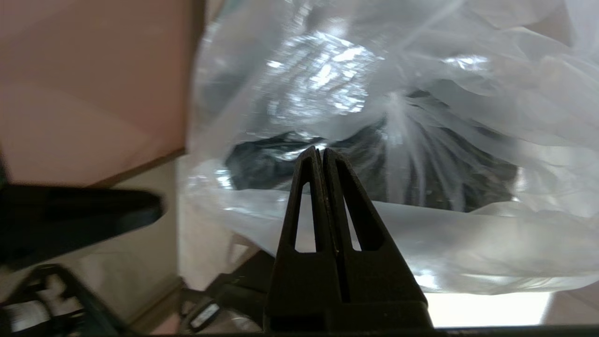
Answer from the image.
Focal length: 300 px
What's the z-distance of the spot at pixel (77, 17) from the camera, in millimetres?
approximately 444 mm

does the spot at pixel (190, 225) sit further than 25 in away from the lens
yes

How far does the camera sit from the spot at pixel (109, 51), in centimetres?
approximately 50.5 cm

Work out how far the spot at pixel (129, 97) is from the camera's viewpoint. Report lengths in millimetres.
approximately 576 mm

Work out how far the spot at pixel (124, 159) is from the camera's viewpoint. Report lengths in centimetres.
approximately 63.3 cm

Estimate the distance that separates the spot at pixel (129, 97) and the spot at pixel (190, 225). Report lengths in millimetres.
approximately 508 mm

